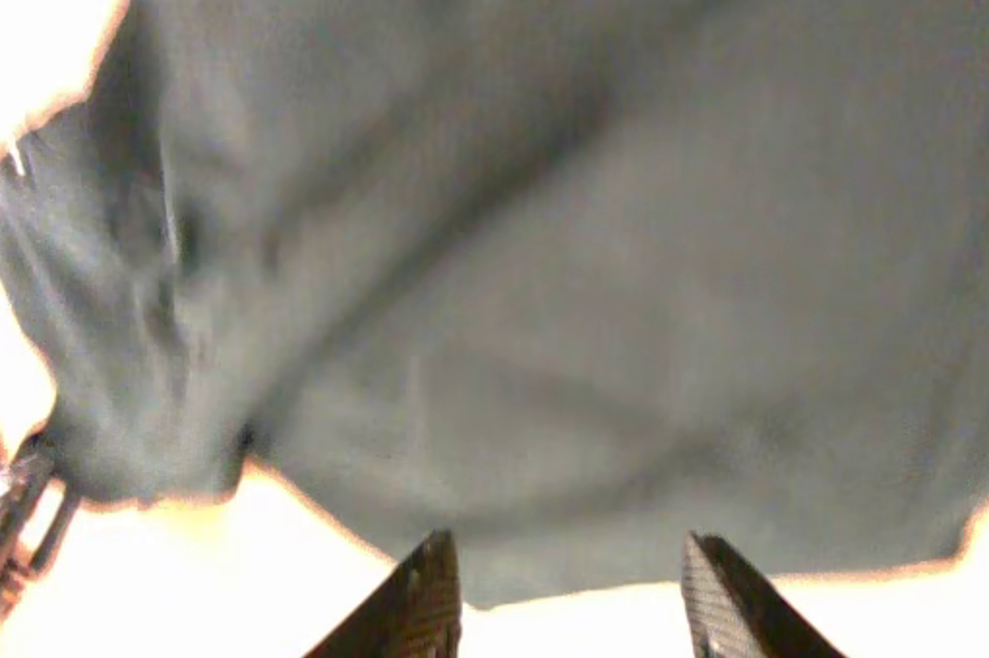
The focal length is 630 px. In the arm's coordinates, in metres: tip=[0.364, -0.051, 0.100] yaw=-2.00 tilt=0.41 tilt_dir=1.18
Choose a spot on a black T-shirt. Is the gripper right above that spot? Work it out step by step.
Black T-shirt: pixel (616, 266)
Going straight down, the gripper lands at: (738, 301)
Gap right in the image ≈ -0.039 m
Gap up in the image ≈ 0.005 m
Image right, in the arm's axes = (cos(yaw), sin(yaw)) = (cos(-2.00), sin(-2.00)) = (-0.416, -0.909)
Image up, in the arm's axes = (-sin(yaw), cos(yaw)) = (0.909, -0.416)
Move = gap right × image right + gap up × image up = -0.039 × (-0.416, -0.909) + 0.005 × (0.909, -0.416) = (0.021, 0.033) m
Goal = tip + move = (0.364, -0.051) + (0.021, 0.033) = (0.385, -0.018) m
Length of the move = √(0.021² + 0.033²) = 0.039 m
Lined up (within 0.02 m)? 0.039 ≥ 0.02, so no
